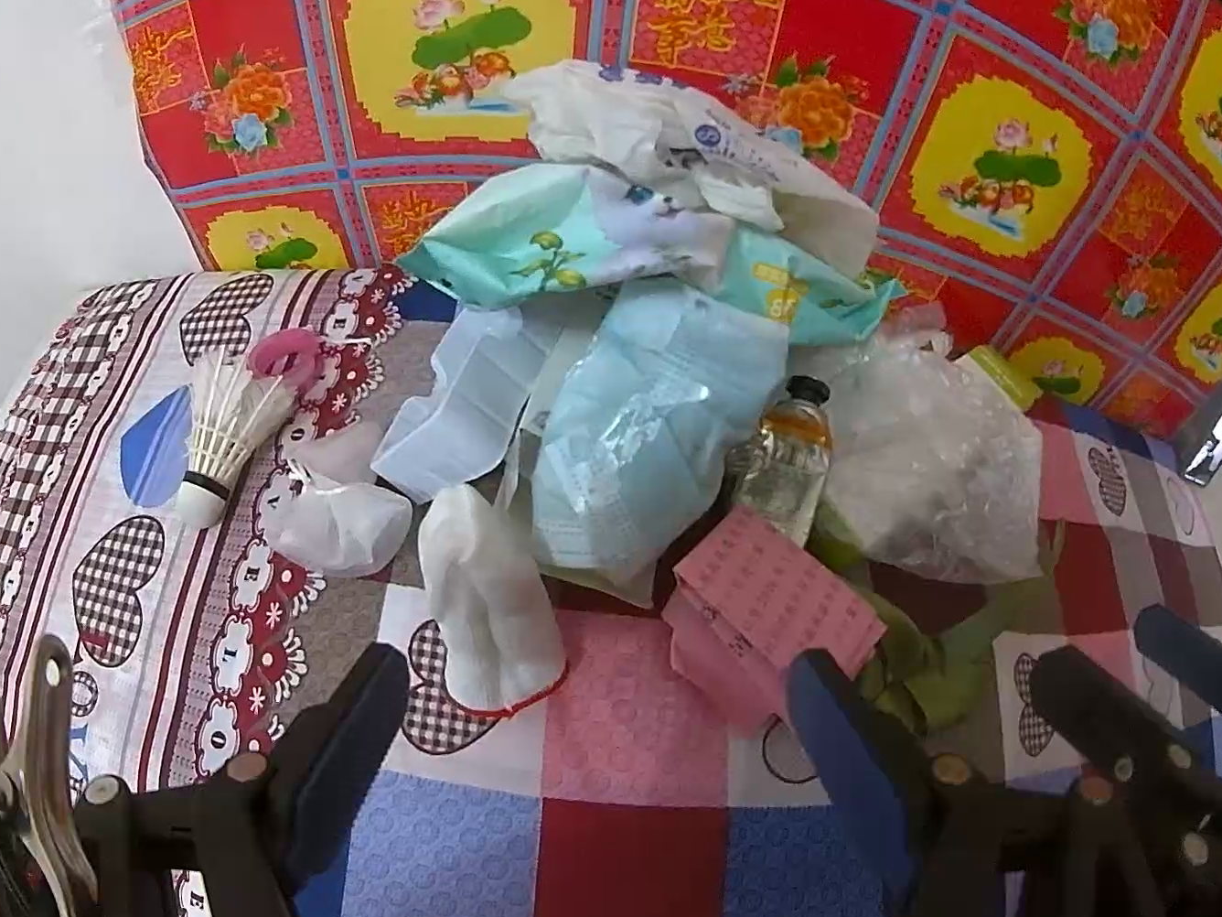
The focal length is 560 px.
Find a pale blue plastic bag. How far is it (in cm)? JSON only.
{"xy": [679, 372], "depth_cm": 19.9}
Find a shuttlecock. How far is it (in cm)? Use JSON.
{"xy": [237, 406], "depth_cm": 25.1}
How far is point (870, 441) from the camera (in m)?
0.265
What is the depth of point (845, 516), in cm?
25.0
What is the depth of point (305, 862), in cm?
6.3
